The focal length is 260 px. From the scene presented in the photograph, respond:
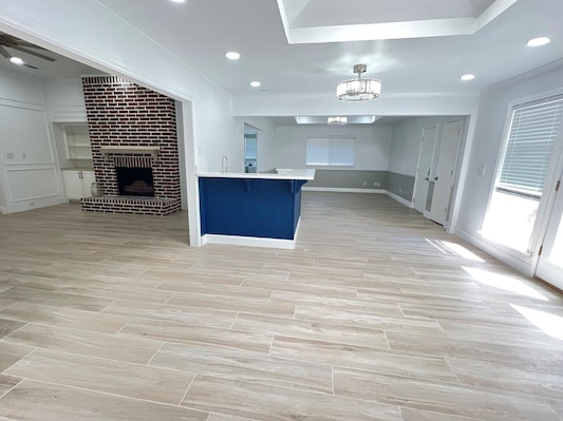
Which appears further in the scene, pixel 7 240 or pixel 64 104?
pixel 64 104

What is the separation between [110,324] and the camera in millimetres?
2017

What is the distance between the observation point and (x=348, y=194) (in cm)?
946

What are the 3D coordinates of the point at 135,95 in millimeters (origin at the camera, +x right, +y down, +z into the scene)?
(-3148, -2452, 5556)

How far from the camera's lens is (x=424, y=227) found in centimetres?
545

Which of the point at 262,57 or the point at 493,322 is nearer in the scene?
the point at 493,322

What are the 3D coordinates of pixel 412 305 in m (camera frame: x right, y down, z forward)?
(1.23, 0.91, 2.52)

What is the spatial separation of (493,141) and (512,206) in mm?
1064

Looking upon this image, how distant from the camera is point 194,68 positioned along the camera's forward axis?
3511mm

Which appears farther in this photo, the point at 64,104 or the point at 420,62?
the point at 64,104

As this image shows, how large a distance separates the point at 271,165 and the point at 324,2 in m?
7.66

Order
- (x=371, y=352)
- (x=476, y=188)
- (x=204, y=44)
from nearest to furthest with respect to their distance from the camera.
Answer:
(x=371, y=352) → (x=204, y=44) → (x=476, y=188)

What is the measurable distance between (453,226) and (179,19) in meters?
5.33

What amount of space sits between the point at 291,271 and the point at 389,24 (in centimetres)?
269

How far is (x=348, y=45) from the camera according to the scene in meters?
2.78

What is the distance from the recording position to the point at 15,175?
5532 millimetres

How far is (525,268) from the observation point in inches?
133

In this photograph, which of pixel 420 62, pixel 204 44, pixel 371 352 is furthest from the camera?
pixel 420 62

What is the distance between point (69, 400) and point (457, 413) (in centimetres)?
217

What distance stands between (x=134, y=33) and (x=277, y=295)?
2860 millimetres

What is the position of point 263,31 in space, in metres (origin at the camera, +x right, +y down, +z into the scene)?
(-0.18, -1.63, 2.45)

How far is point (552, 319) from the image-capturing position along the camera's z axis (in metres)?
2.44

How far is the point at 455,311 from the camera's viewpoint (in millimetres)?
2452
